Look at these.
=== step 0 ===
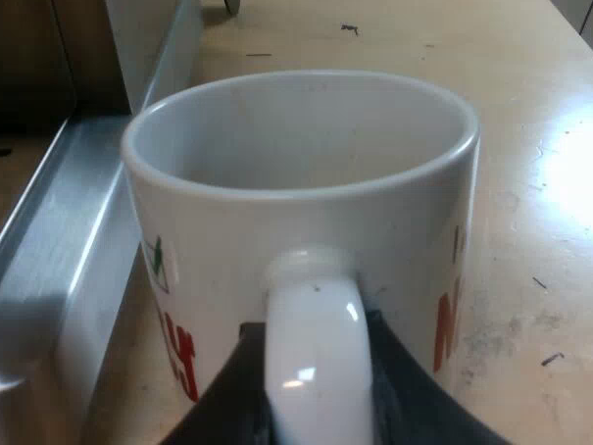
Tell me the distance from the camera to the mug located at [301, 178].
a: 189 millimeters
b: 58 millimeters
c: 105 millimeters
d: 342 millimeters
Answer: a
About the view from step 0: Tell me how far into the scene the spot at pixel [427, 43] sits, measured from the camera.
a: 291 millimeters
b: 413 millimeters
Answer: b
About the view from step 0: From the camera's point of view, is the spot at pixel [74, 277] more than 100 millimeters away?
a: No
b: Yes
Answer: b
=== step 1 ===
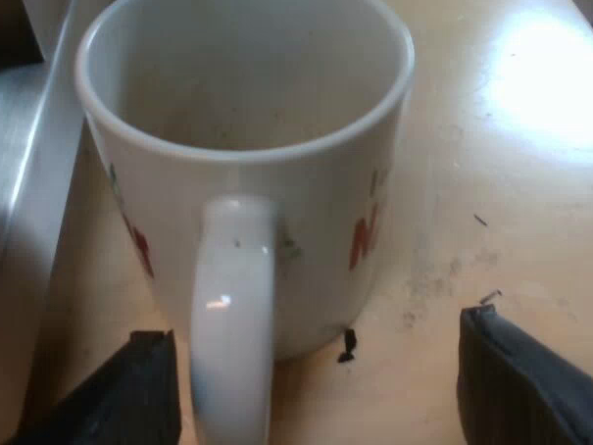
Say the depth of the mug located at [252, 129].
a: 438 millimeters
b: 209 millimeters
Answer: b
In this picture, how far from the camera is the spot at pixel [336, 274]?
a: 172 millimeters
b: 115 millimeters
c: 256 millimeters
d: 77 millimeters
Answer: a
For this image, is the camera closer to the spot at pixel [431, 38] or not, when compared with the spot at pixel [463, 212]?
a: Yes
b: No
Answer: b
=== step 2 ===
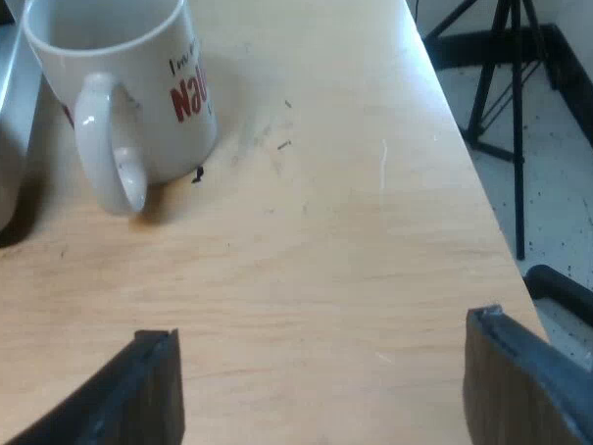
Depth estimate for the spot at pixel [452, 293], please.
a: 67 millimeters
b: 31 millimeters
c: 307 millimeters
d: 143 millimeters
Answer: c
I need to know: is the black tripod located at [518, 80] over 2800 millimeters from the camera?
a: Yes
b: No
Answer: b
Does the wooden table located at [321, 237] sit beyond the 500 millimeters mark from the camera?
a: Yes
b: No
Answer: b
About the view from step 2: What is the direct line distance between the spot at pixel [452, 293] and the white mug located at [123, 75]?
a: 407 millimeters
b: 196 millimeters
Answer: b
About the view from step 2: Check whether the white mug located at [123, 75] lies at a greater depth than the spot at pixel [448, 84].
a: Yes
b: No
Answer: b
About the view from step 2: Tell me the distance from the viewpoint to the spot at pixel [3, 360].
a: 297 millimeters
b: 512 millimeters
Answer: a
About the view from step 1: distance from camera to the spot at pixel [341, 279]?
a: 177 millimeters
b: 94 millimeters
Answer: a
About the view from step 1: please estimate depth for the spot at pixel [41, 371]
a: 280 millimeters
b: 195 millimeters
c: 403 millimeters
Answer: b
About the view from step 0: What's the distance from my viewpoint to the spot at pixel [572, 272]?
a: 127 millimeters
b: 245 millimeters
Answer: b
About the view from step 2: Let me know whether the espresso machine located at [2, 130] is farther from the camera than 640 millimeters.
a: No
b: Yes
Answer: a
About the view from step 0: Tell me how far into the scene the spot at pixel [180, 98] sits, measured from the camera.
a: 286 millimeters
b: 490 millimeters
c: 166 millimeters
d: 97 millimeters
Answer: c
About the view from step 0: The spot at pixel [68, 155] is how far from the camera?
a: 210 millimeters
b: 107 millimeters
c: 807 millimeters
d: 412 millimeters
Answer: a
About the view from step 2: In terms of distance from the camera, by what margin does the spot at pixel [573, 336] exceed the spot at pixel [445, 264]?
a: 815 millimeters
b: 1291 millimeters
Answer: a
